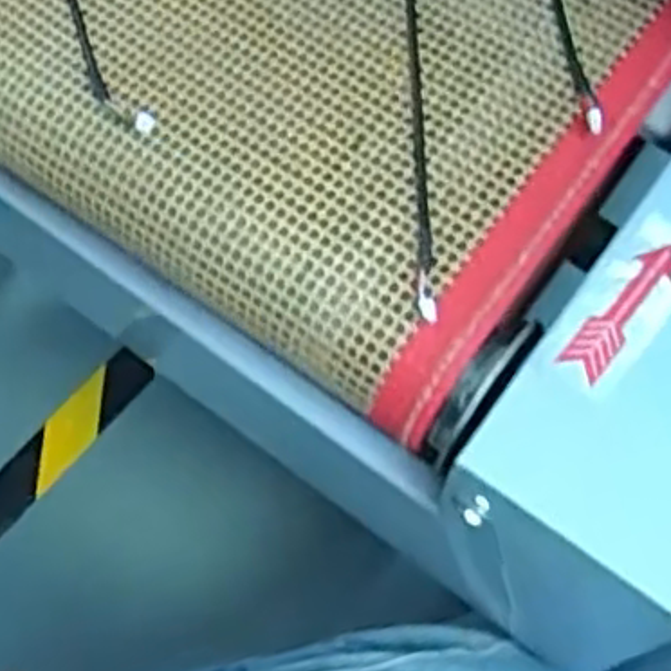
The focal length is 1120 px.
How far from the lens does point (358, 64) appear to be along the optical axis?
0.43 meters

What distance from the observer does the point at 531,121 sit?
0.42m

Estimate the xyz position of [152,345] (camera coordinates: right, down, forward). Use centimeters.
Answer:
(-16.1, 0.8, 98.0)

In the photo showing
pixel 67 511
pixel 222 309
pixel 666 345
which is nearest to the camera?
pixel 666 345

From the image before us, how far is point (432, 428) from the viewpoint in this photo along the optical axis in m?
0.39

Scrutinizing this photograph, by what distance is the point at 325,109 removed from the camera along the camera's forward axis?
41.8 cm

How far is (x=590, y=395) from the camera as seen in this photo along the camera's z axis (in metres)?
0.37

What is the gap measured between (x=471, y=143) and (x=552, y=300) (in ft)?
0.23

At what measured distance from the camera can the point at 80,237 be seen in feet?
1.49

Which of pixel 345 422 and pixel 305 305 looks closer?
pixel 305 305

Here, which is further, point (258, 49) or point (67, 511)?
point (67, 511)

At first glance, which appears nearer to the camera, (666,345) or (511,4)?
(666,345)

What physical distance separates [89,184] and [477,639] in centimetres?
27.7

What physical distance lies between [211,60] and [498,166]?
0.12 m

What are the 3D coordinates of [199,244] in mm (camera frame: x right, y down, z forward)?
(-50, -33, 408)

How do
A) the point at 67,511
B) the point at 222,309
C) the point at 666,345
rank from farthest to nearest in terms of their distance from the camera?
the point at 67,511 → the point at 222,309 → the point at 666,345

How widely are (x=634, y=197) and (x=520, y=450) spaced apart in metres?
0.10

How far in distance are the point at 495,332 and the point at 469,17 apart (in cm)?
13.4

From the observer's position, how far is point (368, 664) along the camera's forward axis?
49.7 centimetres

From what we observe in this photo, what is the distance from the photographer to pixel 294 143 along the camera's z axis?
0.41 metres

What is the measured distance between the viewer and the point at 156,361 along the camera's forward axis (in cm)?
97.9

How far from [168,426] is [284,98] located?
0.59m

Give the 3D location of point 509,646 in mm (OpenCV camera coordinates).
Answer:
(78, 140, 525)
